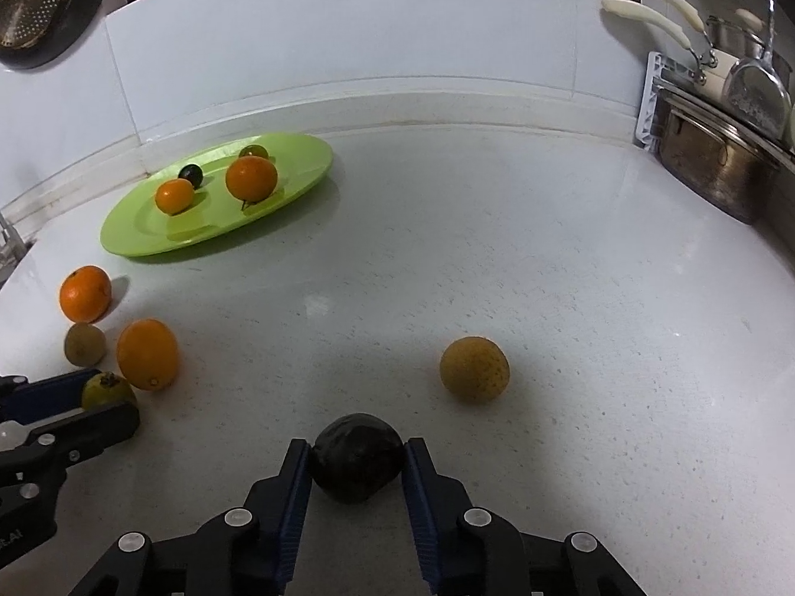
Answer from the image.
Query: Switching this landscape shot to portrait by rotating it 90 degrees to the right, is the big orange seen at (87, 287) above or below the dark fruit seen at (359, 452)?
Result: above
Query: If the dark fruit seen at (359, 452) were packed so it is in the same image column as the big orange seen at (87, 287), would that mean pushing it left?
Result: yes
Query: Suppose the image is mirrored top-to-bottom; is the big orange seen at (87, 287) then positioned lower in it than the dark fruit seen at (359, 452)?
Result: yes
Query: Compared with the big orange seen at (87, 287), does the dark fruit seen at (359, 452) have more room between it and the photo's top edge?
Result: yes
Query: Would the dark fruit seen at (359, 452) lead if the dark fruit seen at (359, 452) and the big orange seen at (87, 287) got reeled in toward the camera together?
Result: yes
